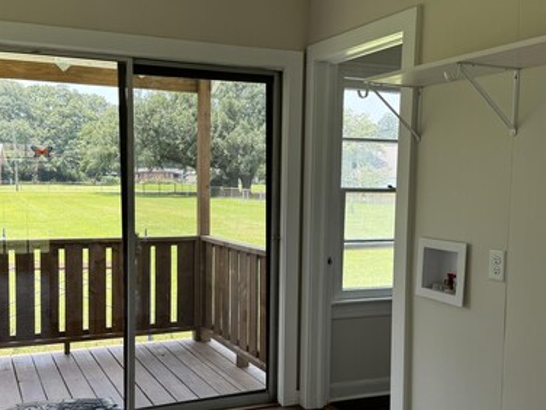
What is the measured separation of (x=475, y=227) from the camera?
2.62m

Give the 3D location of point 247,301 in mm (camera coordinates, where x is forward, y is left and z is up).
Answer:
(3888, 161, -608)

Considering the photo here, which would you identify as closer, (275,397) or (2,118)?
(2,118)

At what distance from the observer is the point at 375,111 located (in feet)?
13.5

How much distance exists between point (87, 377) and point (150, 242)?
86cm

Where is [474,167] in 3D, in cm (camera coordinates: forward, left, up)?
(263, -83, 15)

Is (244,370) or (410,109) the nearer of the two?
(410,109)

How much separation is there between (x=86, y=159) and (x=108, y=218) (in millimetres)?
350

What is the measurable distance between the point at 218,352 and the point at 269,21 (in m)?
2.02

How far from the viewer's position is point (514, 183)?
243 cm

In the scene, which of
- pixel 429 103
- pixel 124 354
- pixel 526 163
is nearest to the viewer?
pixel 526 163

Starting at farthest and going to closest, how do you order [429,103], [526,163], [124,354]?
1. [124,354]
2. [429,103]
3. [526,163]

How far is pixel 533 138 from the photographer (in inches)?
92.4

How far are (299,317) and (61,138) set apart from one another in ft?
5.79

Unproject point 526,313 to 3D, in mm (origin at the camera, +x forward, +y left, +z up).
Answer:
(2387, -957, -411)

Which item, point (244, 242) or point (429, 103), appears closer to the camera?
point (429, 103)

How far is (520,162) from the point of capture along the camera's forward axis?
2406 mm

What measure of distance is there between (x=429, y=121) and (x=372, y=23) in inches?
26.9

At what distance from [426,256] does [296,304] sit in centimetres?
117

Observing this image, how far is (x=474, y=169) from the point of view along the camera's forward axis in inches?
103

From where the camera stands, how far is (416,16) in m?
2.93

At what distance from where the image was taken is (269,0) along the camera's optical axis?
12.2ft

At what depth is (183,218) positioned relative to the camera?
3631 millimetres
